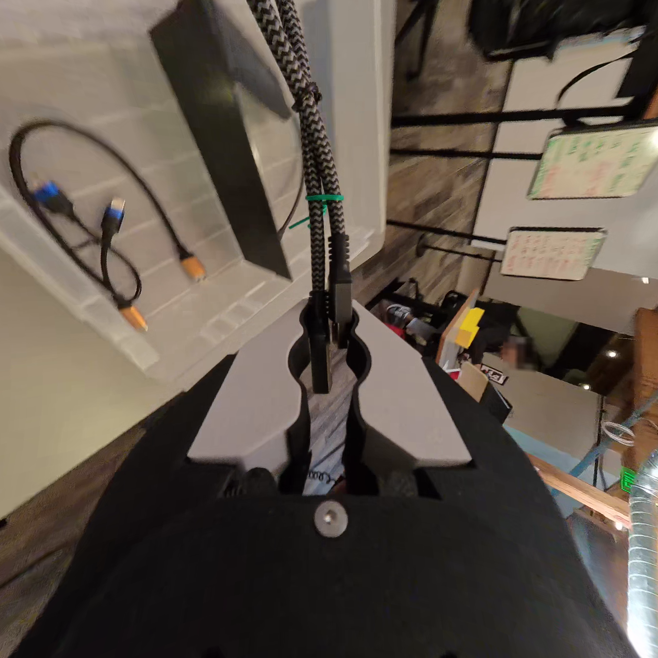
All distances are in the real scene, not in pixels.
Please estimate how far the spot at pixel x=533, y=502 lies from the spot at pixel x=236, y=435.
7 cm
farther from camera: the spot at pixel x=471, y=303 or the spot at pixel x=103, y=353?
the spot at pixel x=471, y=303
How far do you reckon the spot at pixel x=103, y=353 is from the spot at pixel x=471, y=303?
243 cm
